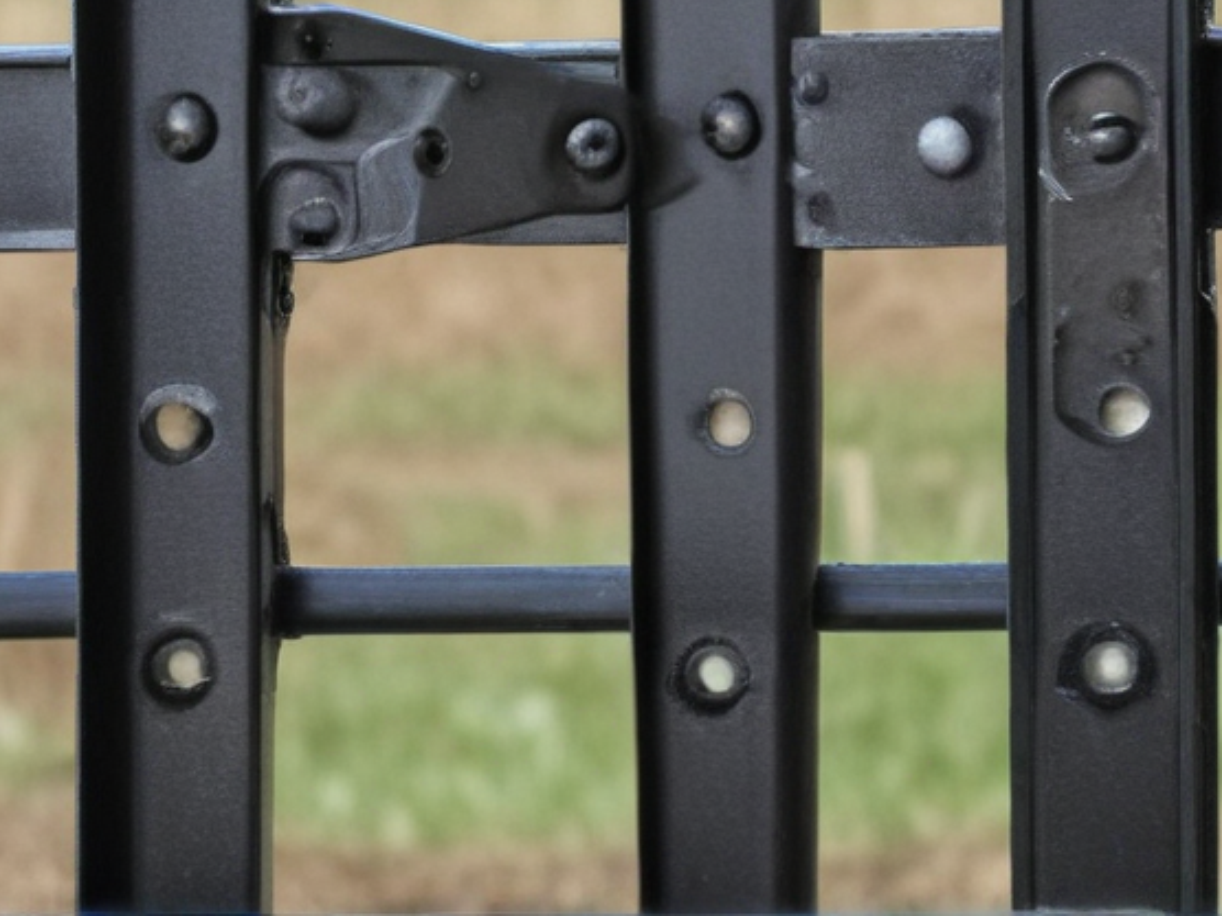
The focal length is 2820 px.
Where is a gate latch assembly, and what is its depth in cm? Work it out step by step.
Position in the image: (427, 135)
Endpoints: (264, 126), (629, 148)
Size in the image = sqrt((629 - 264)^2 + (148 - 126)^2) = 366 px
Real size ≈ 10.0 cm
Distance from the camera = focal length * real size / size in the image = 2820 * 10.0 / 366 = 77.0 cm
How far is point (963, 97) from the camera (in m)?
0.775
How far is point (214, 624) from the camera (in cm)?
78.8
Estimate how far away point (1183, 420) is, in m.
0.764
